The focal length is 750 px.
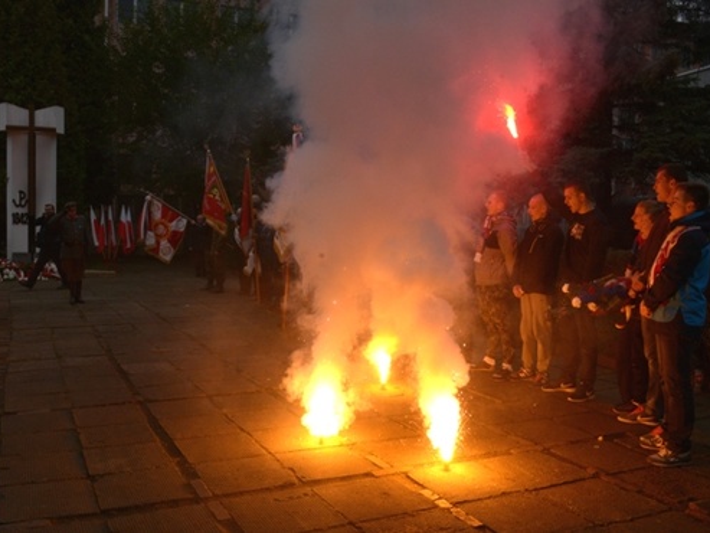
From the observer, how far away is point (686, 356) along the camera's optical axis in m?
5.21

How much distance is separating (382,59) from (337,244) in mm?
1573

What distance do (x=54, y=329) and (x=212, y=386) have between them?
462 cm

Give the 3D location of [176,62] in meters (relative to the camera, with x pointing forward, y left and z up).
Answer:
(25.44, 6.10, 6.96)

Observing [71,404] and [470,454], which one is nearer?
[470,454]

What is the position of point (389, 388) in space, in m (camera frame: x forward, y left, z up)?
(7.04, -0.32, -1.14)

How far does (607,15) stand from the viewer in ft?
31.6

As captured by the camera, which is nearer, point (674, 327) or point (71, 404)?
point (674, 327)

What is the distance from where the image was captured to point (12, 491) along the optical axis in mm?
4442

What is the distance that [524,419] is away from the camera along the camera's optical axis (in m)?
6.19

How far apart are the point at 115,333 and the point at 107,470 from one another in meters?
5.95

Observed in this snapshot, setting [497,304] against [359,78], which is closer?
[359,78]

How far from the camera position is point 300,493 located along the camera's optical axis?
176 inches

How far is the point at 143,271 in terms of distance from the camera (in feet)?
74.4

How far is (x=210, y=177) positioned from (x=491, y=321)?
6.86 metres

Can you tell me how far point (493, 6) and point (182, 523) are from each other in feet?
15.3

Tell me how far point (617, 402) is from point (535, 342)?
1079mm

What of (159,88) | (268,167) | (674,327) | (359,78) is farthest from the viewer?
(159,88)

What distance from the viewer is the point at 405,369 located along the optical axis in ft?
24.7

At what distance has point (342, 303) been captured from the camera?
637 centimetres

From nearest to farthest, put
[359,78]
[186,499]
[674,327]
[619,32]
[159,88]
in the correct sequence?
[186,499]
[674,327]
[359,78]
[619,32]
[159,88]

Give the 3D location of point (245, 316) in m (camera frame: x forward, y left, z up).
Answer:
(12.47, 1.83, -0.83)

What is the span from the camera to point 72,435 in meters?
5.59
